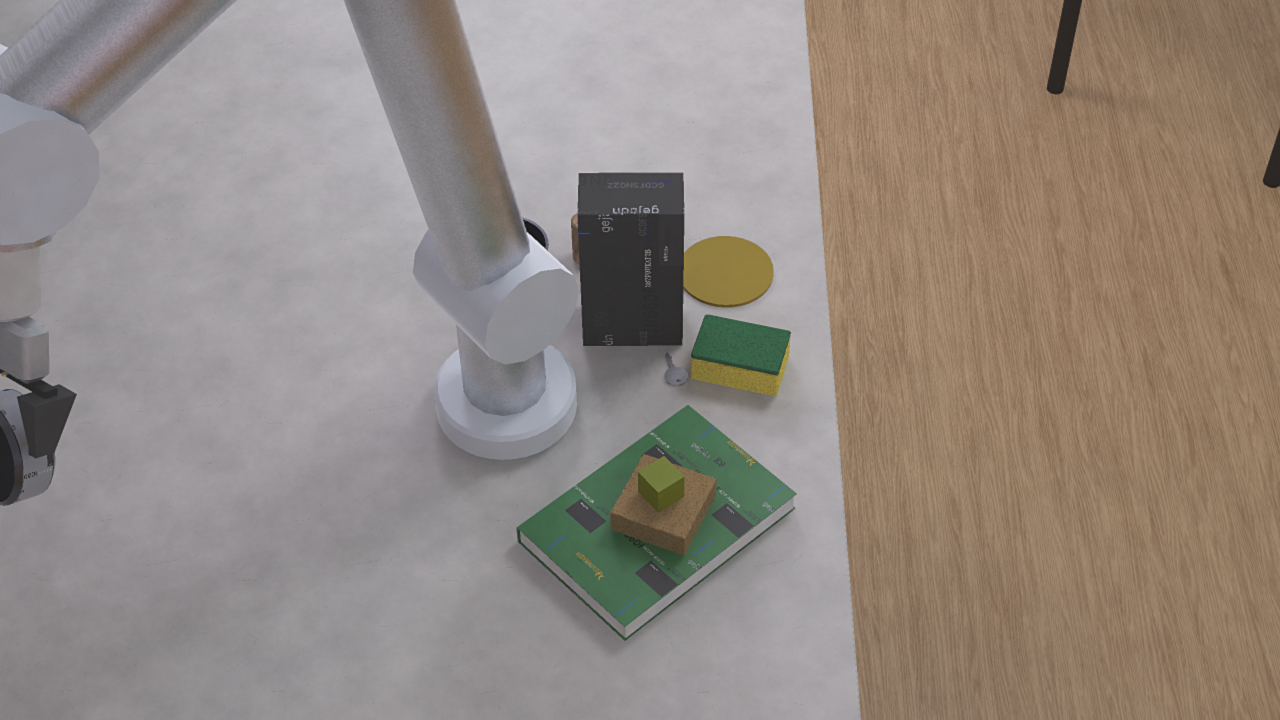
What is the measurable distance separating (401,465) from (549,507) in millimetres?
161

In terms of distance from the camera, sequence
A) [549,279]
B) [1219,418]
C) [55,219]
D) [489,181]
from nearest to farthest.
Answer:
[55,219]
[489,181]
[549,279]
[1219,418]

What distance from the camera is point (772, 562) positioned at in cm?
175.2

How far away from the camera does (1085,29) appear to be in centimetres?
326.7

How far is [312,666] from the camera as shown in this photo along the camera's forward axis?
168.3cm

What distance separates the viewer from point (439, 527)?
1781 millimetres

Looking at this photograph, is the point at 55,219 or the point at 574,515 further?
the point at 574,515

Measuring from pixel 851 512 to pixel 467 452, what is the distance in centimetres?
88.8

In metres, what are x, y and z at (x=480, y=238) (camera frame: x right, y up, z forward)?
(-0.135, 0.103, 1.632)

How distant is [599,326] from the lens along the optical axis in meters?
1.906

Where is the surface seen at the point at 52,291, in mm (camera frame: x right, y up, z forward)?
(-605, 71, 1983)

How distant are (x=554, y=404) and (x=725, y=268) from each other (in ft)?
0.888

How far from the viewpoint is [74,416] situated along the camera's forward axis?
6.143 feet

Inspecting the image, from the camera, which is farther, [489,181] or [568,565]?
[568,565]

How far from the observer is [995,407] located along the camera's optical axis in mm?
2716

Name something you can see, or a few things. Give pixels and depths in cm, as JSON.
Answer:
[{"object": "sponge", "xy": [740, 355], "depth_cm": 186.8}, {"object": "coaster", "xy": [726, 271], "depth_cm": 199.0}]

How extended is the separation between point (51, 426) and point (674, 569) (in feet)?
1.873

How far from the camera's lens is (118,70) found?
4.359ft
